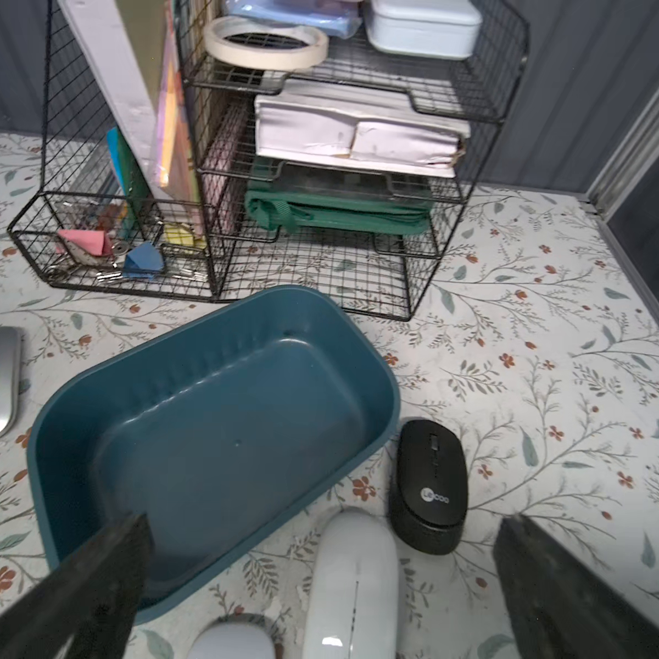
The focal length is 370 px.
Operator: What does the black mouse @ (x=430, y=484) measure across? I need it in centimeters. Round it.
Robot: The black mouse @ (x=430, y=484): about 6 centimetres.
Operator: In this picture, how far from the camera is the dark teal storage box @ (x=215, y=434)? I need it in centimeters. Round it.
Robot: That's 32 centimetres.
